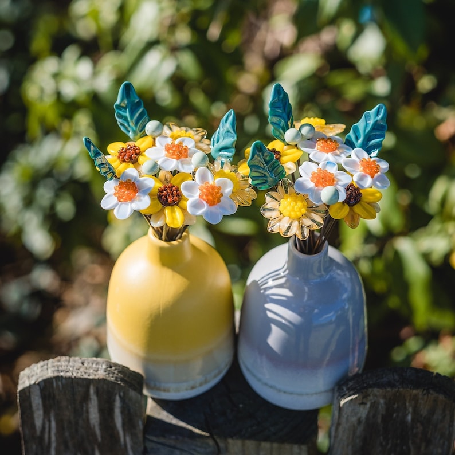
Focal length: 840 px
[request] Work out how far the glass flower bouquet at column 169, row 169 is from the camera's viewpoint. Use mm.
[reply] I'd estimate 505 millimeters.
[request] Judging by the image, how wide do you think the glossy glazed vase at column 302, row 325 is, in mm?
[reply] My estimate is 83 millimeters.
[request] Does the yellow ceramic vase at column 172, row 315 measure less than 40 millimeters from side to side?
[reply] Nope
